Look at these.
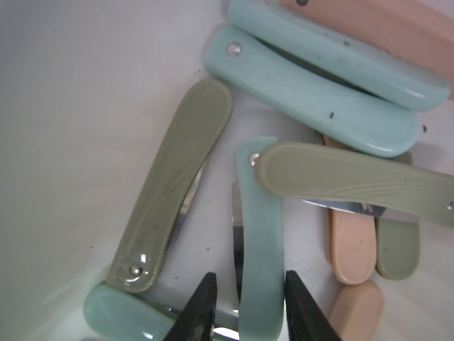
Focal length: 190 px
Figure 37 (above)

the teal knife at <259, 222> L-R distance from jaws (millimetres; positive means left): -7
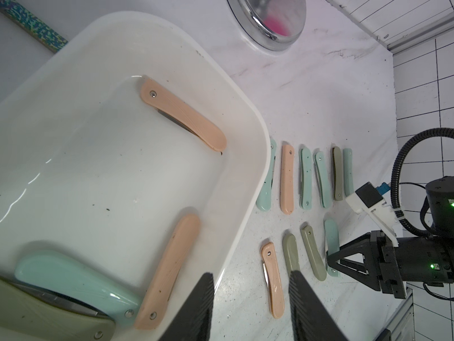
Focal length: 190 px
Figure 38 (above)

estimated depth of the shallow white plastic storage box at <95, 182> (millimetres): 161
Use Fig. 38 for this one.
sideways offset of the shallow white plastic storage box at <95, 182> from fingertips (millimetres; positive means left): 125
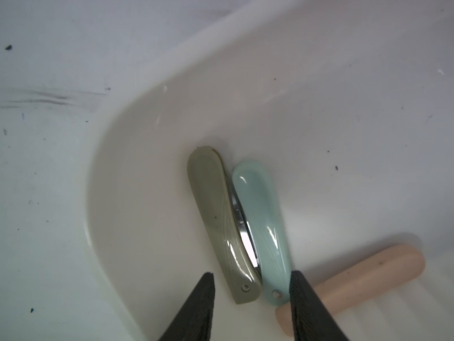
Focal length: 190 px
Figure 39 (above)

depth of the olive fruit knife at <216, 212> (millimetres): 109
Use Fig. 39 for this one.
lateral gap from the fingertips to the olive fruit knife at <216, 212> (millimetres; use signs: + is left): 15
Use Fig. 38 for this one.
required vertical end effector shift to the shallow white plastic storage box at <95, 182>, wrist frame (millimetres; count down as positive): -7
